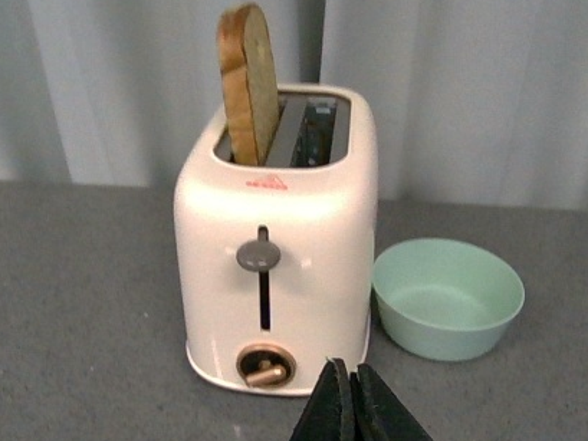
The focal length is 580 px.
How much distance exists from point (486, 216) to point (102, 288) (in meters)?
0.418

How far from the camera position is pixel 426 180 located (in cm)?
66.7

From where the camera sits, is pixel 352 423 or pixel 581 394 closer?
pixel 352 423

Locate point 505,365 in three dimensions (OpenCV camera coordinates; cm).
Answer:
(16.3, 11.2, 43.5)

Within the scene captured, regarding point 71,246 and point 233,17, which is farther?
point 71,246

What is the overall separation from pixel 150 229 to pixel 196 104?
14.6 centimetres

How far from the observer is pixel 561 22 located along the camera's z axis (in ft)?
1.818

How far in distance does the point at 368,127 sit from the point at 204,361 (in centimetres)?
20.1

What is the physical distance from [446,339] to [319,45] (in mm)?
330

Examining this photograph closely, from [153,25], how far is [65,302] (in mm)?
303

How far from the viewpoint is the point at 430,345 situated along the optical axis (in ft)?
1.377

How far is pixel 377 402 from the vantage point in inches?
3.29

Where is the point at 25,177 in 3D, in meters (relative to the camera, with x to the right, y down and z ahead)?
(-0.339, -0.054, 0.724)

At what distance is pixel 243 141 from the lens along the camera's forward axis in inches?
14.98

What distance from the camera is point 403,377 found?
0.423 m

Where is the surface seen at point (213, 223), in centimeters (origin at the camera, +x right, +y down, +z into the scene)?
(-4.6, 0.2, 32.8)

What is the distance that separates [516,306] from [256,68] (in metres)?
0.257

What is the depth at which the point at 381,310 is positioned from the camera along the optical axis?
0.440 meters

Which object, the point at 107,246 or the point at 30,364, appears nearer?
the point at 30,364

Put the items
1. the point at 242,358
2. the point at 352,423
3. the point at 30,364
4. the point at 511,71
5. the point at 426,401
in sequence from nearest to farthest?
the point at 352,423, the point at 242,358, the point at 426,401, the point at 30,364, the point at 511,71

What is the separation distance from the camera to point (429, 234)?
2.011 ft

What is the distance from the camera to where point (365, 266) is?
14.16 inches

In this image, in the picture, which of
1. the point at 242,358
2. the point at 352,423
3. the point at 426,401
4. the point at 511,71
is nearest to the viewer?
the point at 352,423
